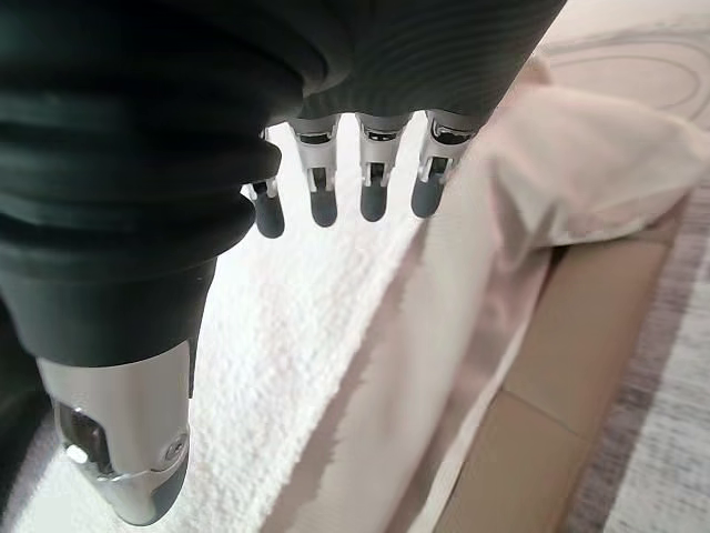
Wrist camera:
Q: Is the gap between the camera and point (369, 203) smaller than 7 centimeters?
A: nope
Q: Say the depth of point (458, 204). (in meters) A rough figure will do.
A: Somewhere near 0.28 meters.
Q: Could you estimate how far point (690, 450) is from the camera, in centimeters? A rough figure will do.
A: Its depth is about 43 centimeters.
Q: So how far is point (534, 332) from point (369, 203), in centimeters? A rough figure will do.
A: Roughly 28 centimeters in a straight line.
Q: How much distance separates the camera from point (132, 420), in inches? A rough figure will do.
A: Around 3 inches.
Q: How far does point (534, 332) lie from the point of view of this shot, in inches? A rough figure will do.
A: About 14 inches from the camera.
